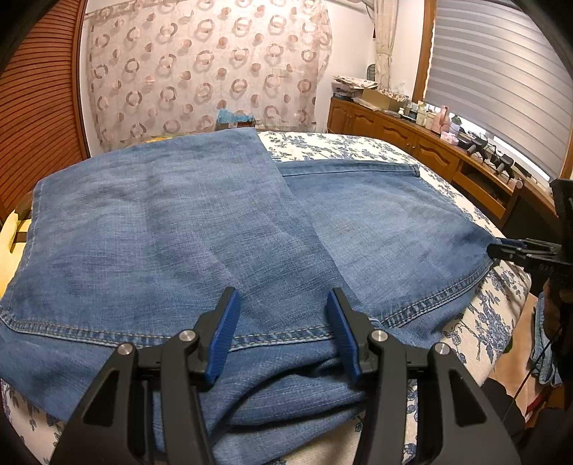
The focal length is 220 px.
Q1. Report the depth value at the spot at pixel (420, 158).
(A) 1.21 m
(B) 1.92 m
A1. A

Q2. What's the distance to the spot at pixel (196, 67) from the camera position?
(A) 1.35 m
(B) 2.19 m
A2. A

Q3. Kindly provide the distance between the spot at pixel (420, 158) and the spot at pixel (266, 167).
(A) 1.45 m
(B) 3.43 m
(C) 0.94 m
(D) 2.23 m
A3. A

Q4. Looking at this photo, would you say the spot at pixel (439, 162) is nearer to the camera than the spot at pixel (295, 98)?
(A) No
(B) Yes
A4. B

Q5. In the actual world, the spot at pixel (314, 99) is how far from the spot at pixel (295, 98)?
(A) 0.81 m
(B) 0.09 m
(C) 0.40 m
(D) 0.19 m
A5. D

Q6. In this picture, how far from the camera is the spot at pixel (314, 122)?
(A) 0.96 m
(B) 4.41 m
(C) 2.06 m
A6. C

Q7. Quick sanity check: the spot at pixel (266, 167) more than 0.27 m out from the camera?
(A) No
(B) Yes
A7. A

